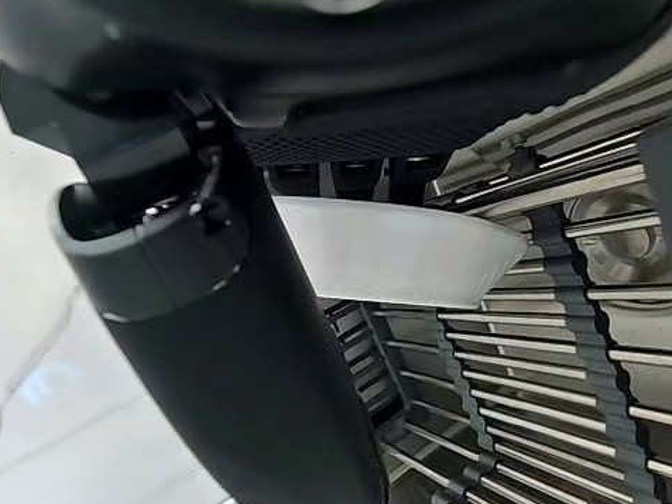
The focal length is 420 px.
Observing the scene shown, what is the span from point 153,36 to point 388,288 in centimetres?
9.8

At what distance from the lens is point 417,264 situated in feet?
0.414

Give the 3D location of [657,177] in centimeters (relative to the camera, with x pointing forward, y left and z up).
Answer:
(9.9, -6.9, 1.6)

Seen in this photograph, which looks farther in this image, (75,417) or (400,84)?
(75,417)

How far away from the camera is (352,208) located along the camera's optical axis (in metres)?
0.116

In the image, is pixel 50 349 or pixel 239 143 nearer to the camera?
pixel 239 143

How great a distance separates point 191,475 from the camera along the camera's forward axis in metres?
0.428

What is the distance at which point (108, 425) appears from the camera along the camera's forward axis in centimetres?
40.0

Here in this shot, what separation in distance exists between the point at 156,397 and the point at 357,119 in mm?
54

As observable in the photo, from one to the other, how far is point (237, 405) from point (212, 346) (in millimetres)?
12

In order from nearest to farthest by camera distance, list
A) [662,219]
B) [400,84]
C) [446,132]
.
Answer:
1. [400,84]
2. [446,132]
3. [662,219]

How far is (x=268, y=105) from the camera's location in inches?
2.21

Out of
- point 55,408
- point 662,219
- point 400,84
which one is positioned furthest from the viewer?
point 55,408

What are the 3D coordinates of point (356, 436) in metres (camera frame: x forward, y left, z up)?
(0.076, -0.004, -0.034)

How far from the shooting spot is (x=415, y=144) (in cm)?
8.4

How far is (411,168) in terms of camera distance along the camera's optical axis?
0.406ft

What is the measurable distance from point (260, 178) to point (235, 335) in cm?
2.4

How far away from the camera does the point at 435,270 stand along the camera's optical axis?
5.06 inches

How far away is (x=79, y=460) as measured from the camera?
38.7cm

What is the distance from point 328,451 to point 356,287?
0.199 feet

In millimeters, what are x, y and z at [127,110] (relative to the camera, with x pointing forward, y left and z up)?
(52, 26, 18)

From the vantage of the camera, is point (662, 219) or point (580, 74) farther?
point (662, 219)
